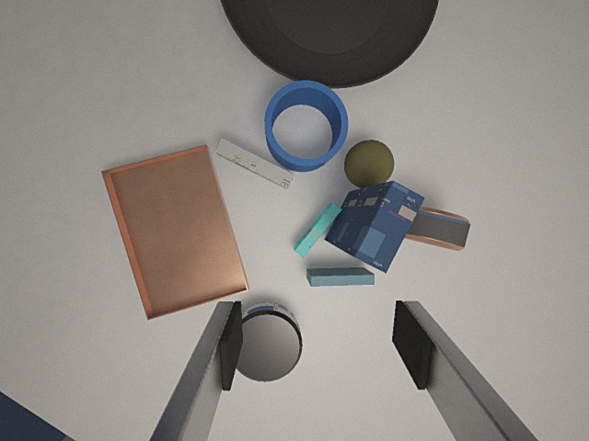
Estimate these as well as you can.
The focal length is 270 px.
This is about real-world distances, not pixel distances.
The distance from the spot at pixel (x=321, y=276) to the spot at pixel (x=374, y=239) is 0.108 m.
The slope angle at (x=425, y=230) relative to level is 28°.
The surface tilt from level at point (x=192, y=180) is 0°.
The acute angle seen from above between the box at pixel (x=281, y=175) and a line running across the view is 26°.
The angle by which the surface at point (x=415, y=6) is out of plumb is 67°.
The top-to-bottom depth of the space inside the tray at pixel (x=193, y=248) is 0.013 m.
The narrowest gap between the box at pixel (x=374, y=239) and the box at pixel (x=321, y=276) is 0.022 m.
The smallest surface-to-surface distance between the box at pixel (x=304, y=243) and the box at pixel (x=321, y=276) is 0.020 m.
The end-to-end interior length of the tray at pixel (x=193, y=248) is 0.177 m.
